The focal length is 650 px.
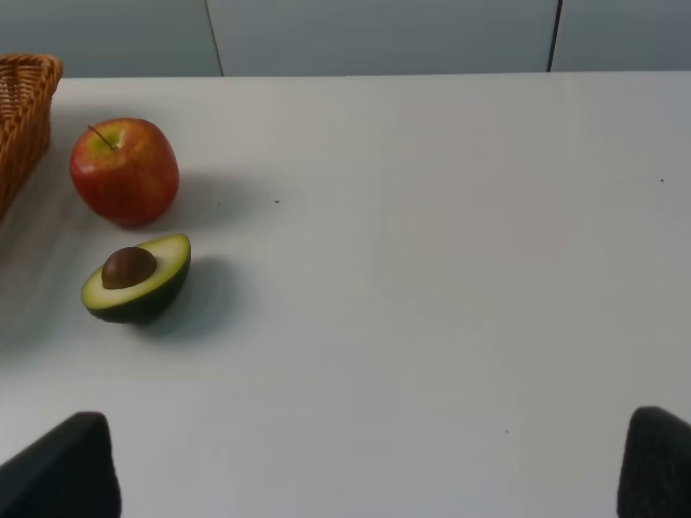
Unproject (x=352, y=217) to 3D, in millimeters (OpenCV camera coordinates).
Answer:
(8, -38, 527)

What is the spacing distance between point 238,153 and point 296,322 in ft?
0.68

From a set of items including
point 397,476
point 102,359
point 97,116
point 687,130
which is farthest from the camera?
point 97,116

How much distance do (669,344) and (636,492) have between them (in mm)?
350

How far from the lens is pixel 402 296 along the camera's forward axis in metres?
0.47

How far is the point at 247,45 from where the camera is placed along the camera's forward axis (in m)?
0.80

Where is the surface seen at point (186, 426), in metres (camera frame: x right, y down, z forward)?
(-0.098, 0.101, 0.407)

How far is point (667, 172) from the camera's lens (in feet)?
1.76

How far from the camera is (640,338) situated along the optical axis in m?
0.43

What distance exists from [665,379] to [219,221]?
34.4 centimetres

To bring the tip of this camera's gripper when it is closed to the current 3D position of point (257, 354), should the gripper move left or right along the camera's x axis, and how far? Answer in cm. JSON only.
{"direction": "left", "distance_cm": 6.3}

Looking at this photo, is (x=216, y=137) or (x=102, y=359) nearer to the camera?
(x=102, y=359)

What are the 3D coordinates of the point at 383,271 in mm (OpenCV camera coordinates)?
(30, 6, 484)

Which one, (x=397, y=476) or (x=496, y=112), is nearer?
(x=397, y=476)

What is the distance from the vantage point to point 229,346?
0.45 m

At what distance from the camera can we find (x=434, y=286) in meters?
0.47

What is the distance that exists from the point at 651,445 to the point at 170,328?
1.296 ft

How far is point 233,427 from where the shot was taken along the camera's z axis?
0.40 metres

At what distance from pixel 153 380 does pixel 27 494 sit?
0.35 m

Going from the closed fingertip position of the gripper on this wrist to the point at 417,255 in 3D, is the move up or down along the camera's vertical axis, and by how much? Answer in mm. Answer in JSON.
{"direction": "up", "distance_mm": 37}

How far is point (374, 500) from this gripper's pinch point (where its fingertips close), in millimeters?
266

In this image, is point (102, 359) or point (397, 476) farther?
point (102, 359)

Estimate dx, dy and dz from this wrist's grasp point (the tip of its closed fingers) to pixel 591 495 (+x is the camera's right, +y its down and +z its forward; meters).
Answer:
(0.131, 0.096, 0.239)

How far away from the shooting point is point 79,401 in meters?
0.43

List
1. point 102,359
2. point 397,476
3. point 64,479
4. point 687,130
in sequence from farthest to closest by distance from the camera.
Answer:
point 687,130
point 102,359
point 397,476
point 64,479

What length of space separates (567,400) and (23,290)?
395 mm

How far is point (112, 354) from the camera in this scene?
1.475ft
